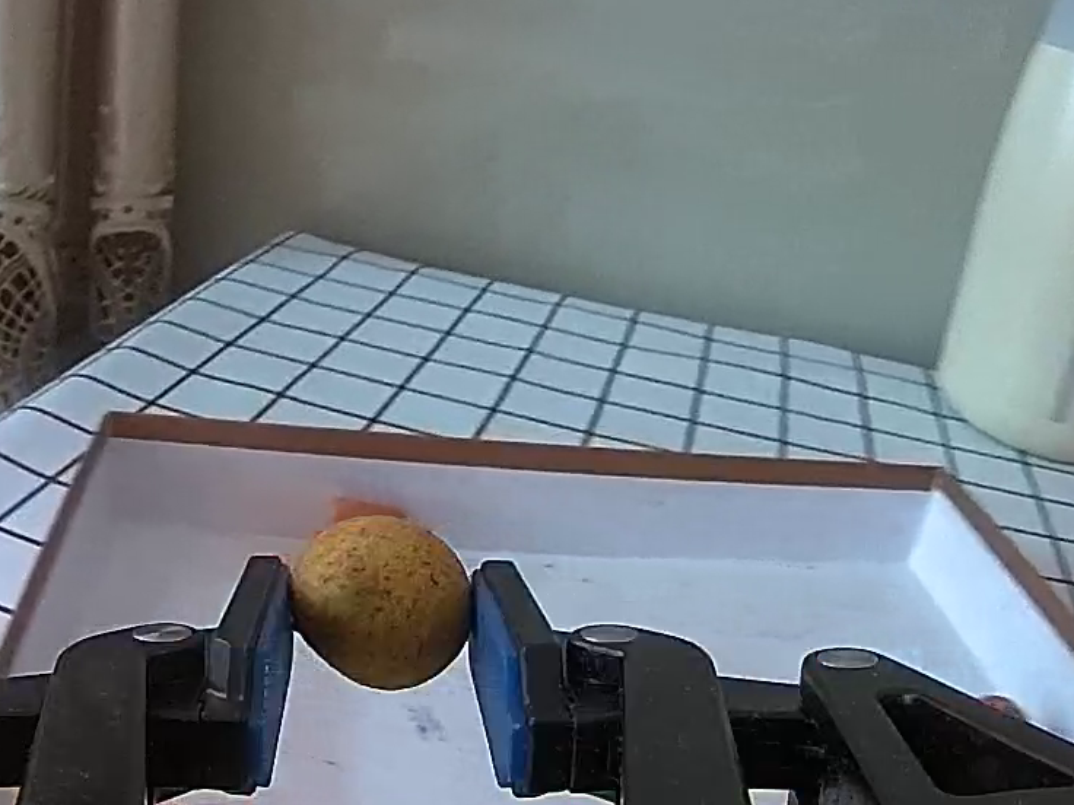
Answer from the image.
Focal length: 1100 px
Operator: How much jaw opening does the round brownish-yellow fruit at 380,591 require? No need to be exact.
Robot: Roughly 1 inch.
Operator: Which sits closer to the camera, the round brownish-yellow fruit at 380,591 or the white tray at 768,565, in this frame?
Robot: The round brownish-yellow fruit.
